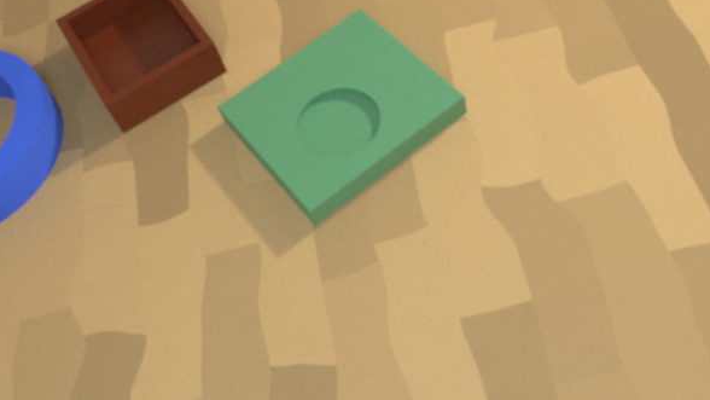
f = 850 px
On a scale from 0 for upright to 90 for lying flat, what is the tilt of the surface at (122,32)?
approximately 90°
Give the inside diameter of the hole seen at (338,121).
approximately 4.0 cm
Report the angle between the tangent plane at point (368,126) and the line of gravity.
approximately 90°
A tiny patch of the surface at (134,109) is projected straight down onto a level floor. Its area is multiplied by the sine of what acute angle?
approximately 0°
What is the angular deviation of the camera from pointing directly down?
approximately 32°
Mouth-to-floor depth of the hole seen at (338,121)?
approximately 0.4 cm
